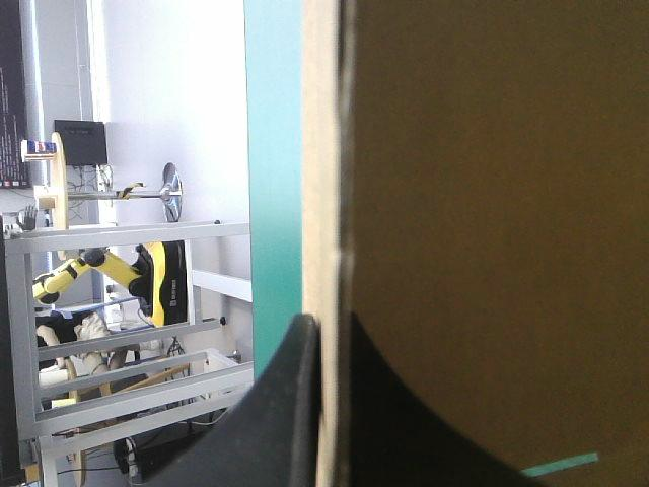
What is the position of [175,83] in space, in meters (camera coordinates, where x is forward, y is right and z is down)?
(3.775, -1.083, -1.012)

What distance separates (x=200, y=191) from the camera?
3.493 m

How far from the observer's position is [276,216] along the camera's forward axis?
54.3 centimetres

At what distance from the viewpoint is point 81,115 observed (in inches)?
192.74

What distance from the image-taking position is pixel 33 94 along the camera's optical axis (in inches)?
183.27

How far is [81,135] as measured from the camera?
485.4cm

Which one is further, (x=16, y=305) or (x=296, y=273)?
(x=16, y=305)

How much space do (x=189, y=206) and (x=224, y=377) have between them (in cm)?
151.1

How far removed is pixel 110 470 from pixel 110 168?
3070mm

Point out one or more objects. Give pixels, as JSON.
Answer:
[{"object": "board", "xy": [488, 202]}]

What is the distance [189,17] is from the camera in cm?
349.2

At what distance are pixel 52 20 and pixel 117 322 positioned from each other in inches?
111.61

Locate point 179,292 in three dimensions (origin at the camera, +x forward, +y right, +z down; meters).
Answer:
(3.636, -1.017, 0.537)

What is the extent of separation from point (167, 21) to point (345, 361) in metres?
4.201

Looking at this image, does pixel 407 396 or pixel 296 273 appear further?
pixel 296 273

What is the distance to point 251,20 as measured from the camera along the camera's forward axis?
0.568 m

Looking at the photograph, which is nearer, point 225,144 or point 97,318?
point 225,144

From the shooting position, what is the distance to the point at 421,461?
0.205ft
